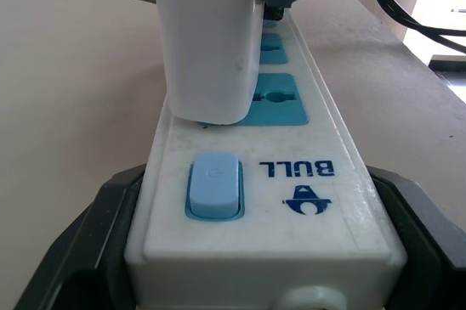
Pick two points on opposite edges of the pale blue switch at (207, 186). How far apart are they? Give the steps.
Physical span ≈ 1.1 cm
Edges: (190, 186), (239, 186)
Apparent span = 239 − 190 = 49 px
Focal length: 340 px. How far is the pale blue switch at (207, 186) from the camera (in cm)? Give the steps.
Depth = focal length × physical span / apparent span = 340 × 1.1 / 49 = 7.6 cm
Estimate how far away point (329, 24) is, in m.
0.262
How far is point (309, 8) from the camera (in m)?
0.291
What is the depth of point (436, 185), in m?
0.128
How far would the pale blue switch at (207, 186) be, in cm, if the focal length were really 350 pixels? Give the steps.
Depth = focal length × physical span / apparent span = 350 × 1.1 / 49 = 7.9 cm
